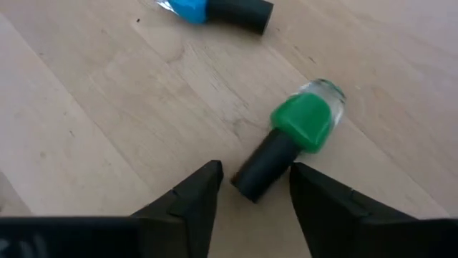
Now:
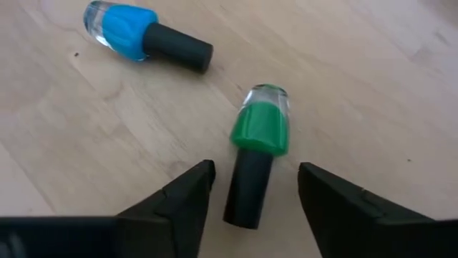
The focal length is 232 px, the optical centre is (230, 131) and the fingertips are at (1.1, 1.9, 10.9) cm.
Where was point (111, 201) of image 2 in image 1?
[179, 156]
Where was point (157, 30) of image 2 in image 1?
out of view
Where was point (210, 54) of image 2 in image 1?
[270, 14]
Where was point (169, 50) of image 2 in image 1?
[232, 10]
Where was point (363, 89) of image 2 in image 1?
[422, 48]
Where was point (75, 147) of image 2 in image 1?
[143, 106]
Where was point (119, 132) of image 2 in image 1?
[183, 91]
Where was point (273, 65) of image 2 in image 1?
[329, 26]
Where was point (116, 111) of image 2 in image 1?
[179, 72]
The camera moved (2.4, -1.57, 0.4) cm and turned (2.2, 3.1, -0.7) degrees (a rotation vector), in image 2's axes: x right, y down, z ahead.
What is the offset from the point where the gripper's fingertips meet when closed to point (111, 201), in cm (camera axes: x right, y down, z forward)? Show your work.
In image 1: (179, 156)
Lens distortion: small
With the camera's turn undone = (179, 156) rotated by (-2.2, -3.1, 0.7) degrees = (165, 165)
Shift in x = 165 - 111 = 54 px
Pixels from centre = 165 - 230 = -65 px
Depth = (focal length * move right - pixels from centre * move ahead) / shift = (232 * 2.4 - (-65) * 0.4) / 54 = (556.8 - (-26)) / 54 = 582.8 / 54 = 10.8 cm
Right of the camera = (x - centre x) * depth / focal length = (111 - 230) * 10.8 / 232 = -5.5 cm
Down from the camera = (y - centre y) * depth / focal length = (201 - 131) * 10.8 / 232 = 3.3 cm
From the fingertips = (right, down, depth) - fingertips = (-5.5, 3.3, 10.8) - (1.1, 1.9, 10.9) = (-6.6, 1.4, -0.1) cm
If I closed now, would that point be between the fingertips? no
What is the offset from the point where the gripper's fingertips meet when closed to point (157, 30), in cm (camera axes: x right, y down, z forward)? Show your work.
In image 1: out of view, so can't triangulate
Depth: about 10.8 cm
Right of the camera = (x - centre x) * depth / focal length = (157 - 230) * 10.8 / 232 = -3.4 cm
Down from the camera = (y - centre y) * depth / focal length = (30 - 131) * 10.8 / 232 = -4.7 cm
From the fingertips = (right, down, depth) - fingertips = (-3.4, -4.7, 10.8) - (1.1, 1.9, 10.9) = (-4.5, -6.6, -0.1) cm
If I closed now, would that point be between the fingertips? no
